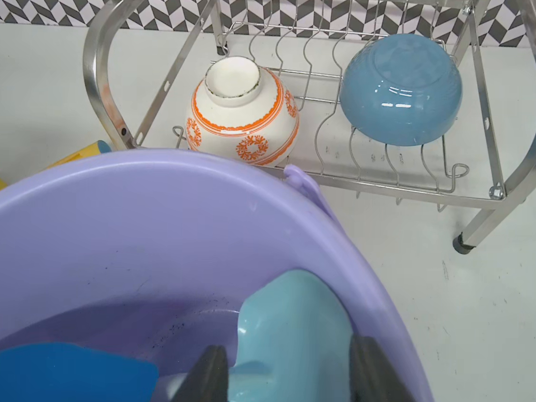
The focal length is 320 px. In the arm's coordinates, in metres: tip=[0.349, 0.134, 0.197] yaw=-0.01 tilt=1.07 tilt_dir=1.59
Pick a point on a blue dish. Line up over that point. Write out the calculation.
Blue dish: at (403, 81)
Spot straight below the gripper: (279, 387)
Error right in the picture ≈ 0.110 m
Error up in the picture ≈ 0.206 m
Picture right, in the arm's axes = (cos(yaw), sin(yaw)) = (cos(-0.01), sin(-0.01)) = (1.000, -0.010)
Picture up, in the arm's axes = (-sin(yaw), cos(yaw)) = (0.010, 1.000)
Move = error right · picture right + error up · picture up = 0.110 · (1.000, -0.010) + 0.206 · (0.010, 1.000) = (0.112, 0.205) m
Goal = tip + move = (0.349, 0.134) + (0.112, 0.205) = (0.461, 0.339) m
Length of the move = √(0.112² + 0.205²) = 0.234 m
Lined up before moving (within 0.02 m)? 0.234 ≥ 0.02, so no
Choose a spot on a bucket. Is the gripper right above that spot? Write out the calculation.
Bucket: at (118, 255)
Spot straight below the gripper: (279, 387)
Error right in the picture ≈ -0.084 m
Error up in the picture ≈ 0.049 m
Picture right, in the arm's axes = (cos(yaw), sin(yaw)) = (cos(-0.01), sin(-0.01)) = (1.000, -0.010)
Picture up, in the arm's axes = (-sin(yaw), cos(yaw)) = (0.010, 1.000)
Move = error right · picture right + error up · picture up = -0.084 · (1.000, -0.010) + 0.049 · (0.010, 1.000) = (-0.084, 0.050) m
Goal = tip + move = (0.349, 0.134) + (-0.084, 0.050) = (0.265, 0.184) m
Length of the move = √((-0.084)² + 0.050²) = 0.098 m
Lined up (within 0.02 m)? 0.098 ≥ 0.02, so no
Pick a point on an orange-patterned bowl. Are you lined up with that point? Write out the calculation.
Orange-patterned bowl: at (241, 117)
Spot straight below the gripper: (279, 387)
Error right in the picture ≈ -0.028 m
Error up in the picture ≈ 0.171 m
Picture right, in the arm's axes = (cos(yaw), sin(yaw)) = (cos(-0.01), sin(-0.01)) = (1.000, -0.010)
Picture up, in the arm's axes = (-sin(yaw), cos(yaw)) = (0.010, 1.000)
Move = error right · picture right + error up · picture up = -0.028 · (1.000, -0.010) + 0.171 · (0.010, 1.000) = (-0.026, 0.171) m
Goal = tip + move = (0.349, 0.134) + (-0.026, 0.171) = (0.323, 0.305) m
Length of the move = √((-0.026)² + 0.171²) = 0.173 m
Lined up (within 0.02 m)? 0.173 ≥ 0.02, so no
